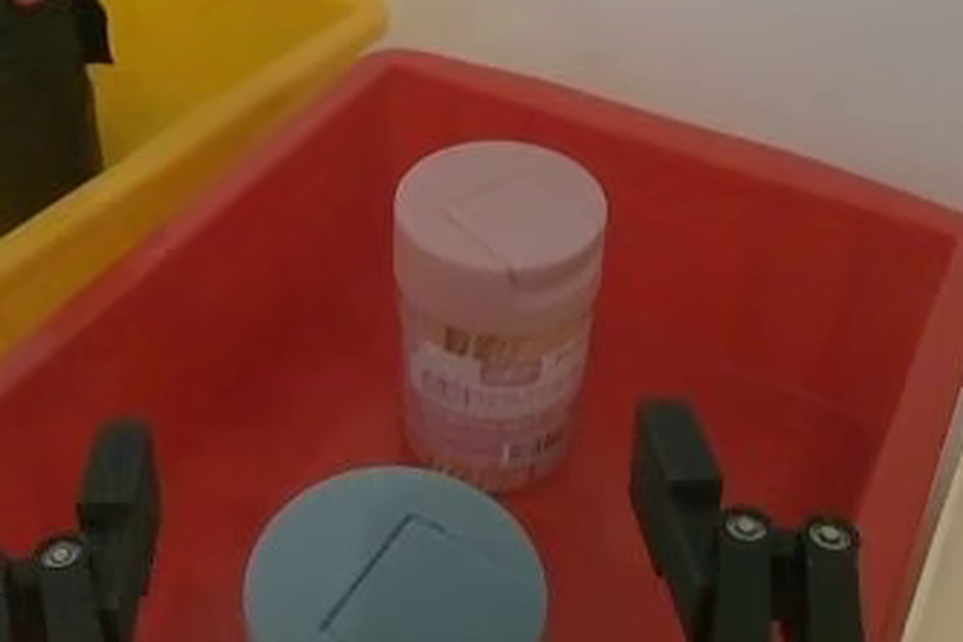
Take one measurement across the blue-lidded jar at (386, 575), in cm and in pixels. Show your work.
True size ≈ 4.8 cm
Opposite edges: (245, 585), (542, 564)
Size in pixels = √((542 - 245)² + (585 - 564)²) = 298 px
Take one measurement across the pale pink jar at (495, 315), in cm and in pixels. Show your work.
True size ≈ 4.5 cm
Opposite edges: (397, 315), (594, 315)
Size in pixels = 594 - 397 = 197 px
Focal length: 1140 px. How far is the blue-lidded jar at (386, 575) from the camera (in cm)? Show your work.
Distance from the camera = focal length × true size / size in pixels = 1140 × 4.8 / 298 = 18.4 cm
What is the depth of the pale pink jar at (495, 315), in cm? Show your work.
Distance from the camera = focal length × true size / size in pixels = 1140 × 4.5 / 197 = 26.0 cm
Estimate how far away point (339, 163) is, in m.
0.329
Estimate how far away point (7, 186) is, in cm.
36.5
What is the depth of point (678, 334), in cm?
33.0
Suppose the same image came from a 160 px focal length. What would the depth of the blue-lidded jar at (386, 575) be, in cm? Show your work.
Distance from the camera = focal length × true size / size in pixels = 160 × 4.8 / 298 = 2.6 cm
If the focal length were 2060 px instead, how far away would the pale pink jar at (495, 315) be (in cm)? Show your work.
Distance from the camera = focal length × true size / size in pixels = 2060 × 4.5 / 197 = 47.1 cm
